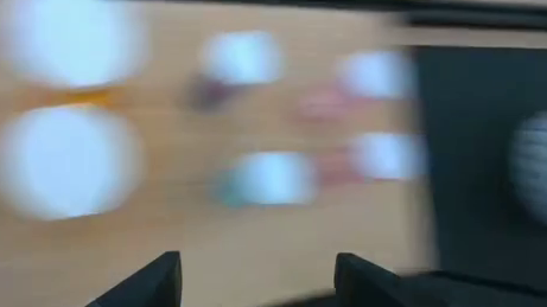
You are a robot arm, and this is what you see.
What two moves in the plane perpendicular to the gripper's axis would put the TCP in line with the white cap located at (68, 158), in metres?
0.07 m to the left; 0.02 m up.
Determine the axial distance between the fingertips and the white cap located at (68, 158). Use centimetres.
5 cm.
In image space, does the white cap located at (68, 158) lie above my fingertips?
Yes.
